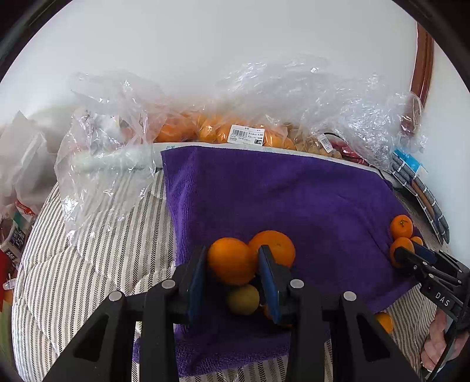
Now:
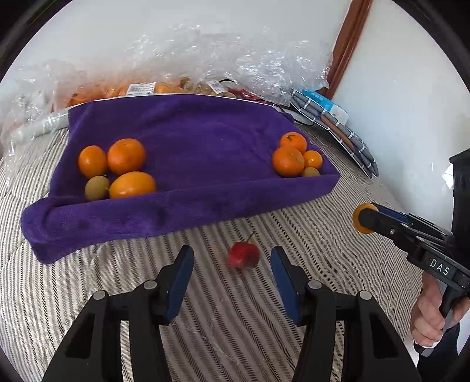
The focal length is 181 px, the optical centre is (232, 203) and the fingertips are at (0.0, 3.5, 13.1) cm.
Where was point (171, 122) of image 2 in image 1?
[294, 193]
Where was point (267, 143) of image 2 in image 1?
[381, 226]
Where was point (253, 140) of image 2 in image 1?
[371, 224]
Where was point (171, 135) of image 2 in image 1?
[298, 213]
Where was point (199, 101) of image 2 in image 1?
[321, 168]
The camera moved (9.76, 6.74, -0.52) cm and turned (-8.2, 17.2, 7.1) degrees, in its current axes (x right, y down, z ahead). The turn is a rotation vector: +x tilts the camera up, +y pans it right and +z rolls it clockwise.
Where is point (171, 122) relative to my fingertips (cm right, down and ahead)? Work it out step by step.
In image 1: (294, 193)
Lens distortion: too large to triangulate
Estimated depth ≈ 23.6 cm
Right of the camera ≈ -8.9 cm
Down from the camera ≈ -12.0 cm
Offset = (right, down, depth) - fingertips = (-8.9, -12.0, 23.6) - (0.0, 3.5, 13.1) = (-8.9, -15.5, 10.5) cm
Between the fingers? no
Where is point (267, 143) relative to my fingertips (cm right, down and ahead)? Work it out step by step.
In image 1: (381, 226)
Lens distortion: too large to triangulate
Estimated depth ≈ 26.2 cm
Right of the camera ≈ 5.4 cm
Down from the camera ≈ -9.2 cm
Offset = (right, down, depth) - fingertips = (5.4, -9.2, 26.2) - (0.0, 3.5, 13.1) = (5.4, -12.7, 13.1) cm
Between the fingers? no
